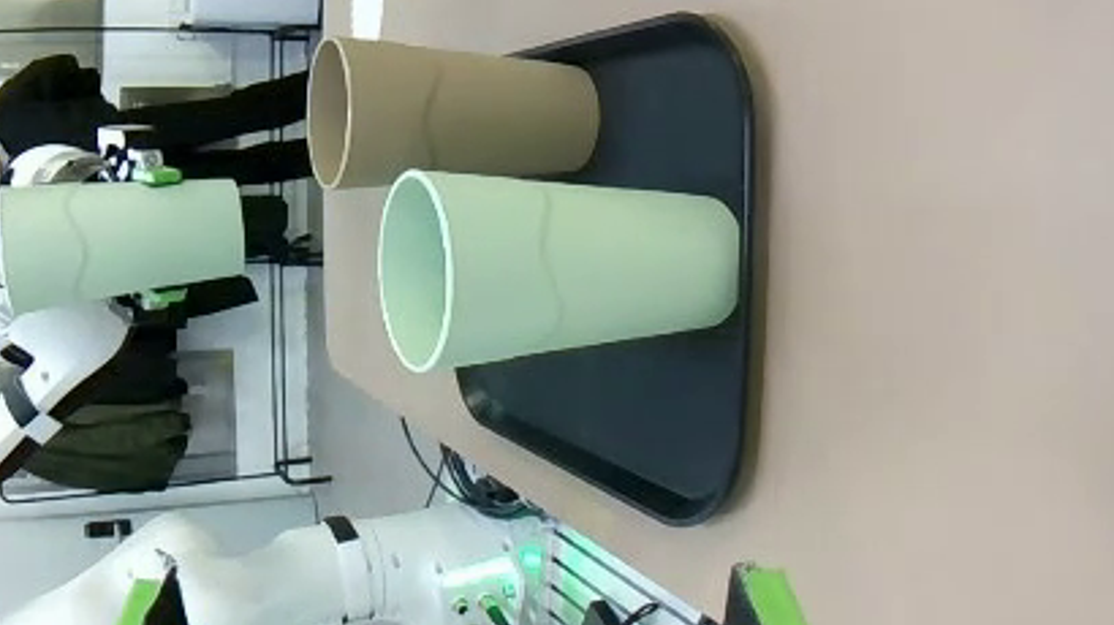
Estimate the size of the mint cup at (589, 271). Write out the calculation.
Real size: about 16.9 cm
Opposite edges: (379, 271), (737, 271)
Size in pixels = 737 - 379 = 358 px
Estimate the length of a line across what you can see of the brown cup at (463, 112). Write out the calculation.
Real size: about 17.1 cm
Opposite edges: (308, 112), (599, 112)
Size in pixels = 599 - 308 = 291 px
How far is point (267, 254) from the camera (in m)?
4.118
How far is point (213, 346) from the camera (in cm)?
432.7
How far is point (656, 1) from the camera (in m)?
0.511
